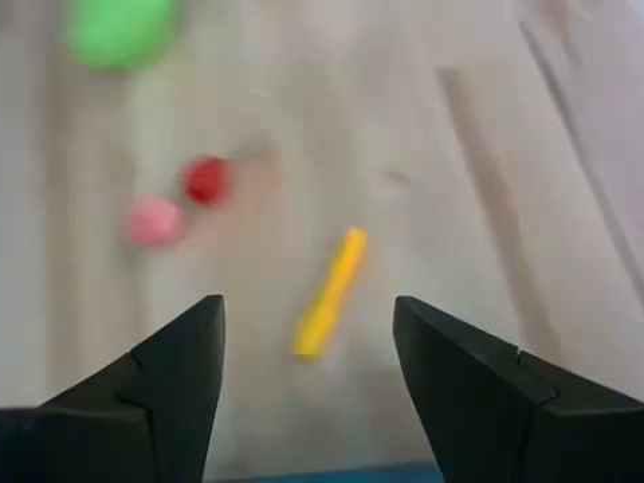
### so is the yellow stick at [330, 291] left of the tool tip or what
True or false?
false

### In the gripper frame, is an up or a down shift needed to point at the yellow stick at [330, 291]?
down

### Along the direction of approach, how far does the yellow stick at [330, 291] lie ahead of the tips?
approx. 9 cm

